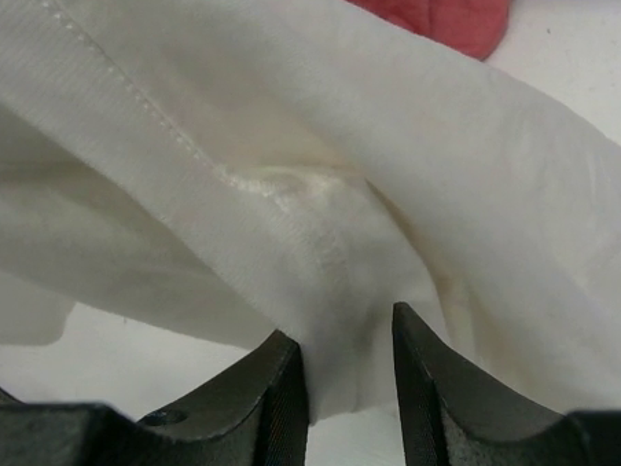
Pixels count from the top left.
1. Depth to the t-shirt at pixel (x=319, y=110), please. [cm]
About 13.5 cm.
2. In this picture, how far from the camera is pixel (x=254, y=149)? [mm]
Looks like 137 mm.
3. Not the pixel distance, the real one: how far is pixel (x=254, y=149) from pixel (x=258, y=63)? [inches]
They're about 0.8 in apart.
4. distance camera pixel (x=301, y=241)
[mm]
Approximately 132 mm.
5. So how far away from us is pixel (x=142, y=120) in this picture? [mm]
Estimated at 120 mm.
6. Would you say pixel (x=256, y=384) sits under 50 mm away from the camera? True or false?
False.
